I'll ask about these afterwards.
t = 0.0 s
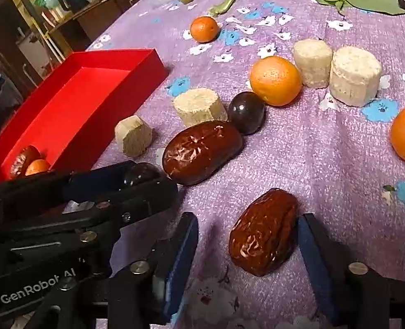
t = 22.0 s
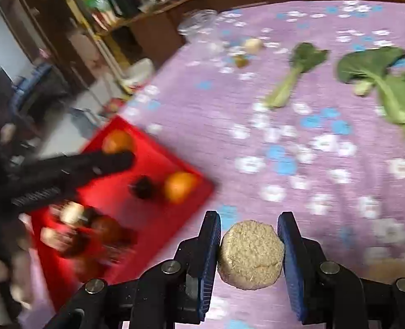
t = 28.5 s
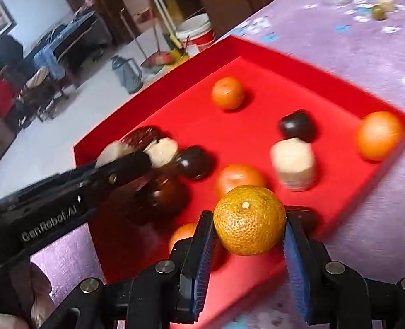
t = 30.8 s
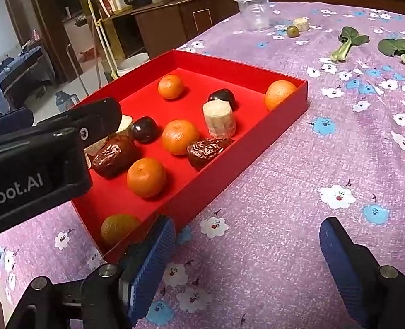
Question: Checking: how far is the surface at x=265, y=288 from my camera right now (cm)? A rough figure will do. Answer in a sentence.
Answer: Measured from the camera, the surface at x=265, y=288 is 14 cm away.

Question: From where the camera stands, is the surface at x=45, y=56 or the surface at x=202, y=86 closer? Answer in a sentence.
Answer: Measured from the camera, the closer of the surface at x=45, y=56 and the surface at x=202, y=86 is the surface at x=202, y=86.

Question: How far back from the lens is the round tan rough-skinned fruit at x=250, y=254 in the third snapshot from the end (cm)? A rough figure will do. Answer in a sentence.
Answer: Measured from the camera, the round tan rough-skinned fruit at x=250, y=254 in the third snapshot from the end is 10 cm away.

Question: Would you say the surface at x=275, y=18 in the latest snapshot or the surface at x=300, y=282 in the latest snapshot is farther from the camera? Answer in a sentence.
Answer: Of the two, the surface at x=275, y=18 in the latest snapshot and the surface at x=300, y=282 in the latest snapshot, the farther is the surface at x=275, y=18 in the latest snapshot.

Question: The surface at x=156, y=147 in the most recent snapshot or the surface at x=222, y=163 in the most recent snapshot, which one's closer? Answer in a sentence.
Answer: Of the surface at x=222, y=163 in the most recent snapshot and the surface at x=156, y=147 in the most recent snapshot, the camera is closer to the surface at x=222, y=163 in the most recent snapshot.

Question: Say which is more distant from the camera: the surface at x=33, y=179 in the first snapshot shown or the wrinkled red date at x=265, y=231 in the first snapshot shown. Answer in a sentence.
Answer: Between the surface at x=33, y=179 in the first snapshot shown and the wrinkled red date at x=265, y=231 in the first snapshot shown, the more distant from the lens is the surface at x=33, y=179 in the first snapshot shown.

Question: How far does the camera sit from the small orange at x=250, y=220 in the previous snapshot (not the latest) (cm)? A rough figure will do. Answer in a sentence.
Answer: The distance between the lens and the small orange at x=250, y=220 in the previous snapshot (not the latest) is 10 cm.

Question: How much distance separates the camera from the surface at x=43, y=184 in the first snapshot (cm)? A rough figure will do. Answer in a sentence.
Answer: The distance between the lens and the surface at x=43, y=184 in the first snapshot is 14 cm.

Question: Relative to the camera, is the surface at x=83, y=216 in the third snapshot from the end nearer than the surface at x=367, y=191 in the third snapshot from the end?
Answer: No.

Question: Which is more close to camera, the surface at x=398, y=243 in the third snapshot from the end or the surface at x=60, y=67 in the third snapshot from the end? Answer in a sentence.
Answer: Comparing the surface at x=398, y=243 in the third snapshot from the end with the surface at x=60, y=67 in the third snapshot from the end, the nearer to the camera is the surface at x=398, y=243 in the third snapshot from the end.

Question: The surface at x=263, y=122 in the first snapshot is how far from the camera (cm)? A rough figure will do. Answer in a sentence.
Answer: From the lens, the surface at x=263, y=122 in the first snapshot is about 17 cm away.

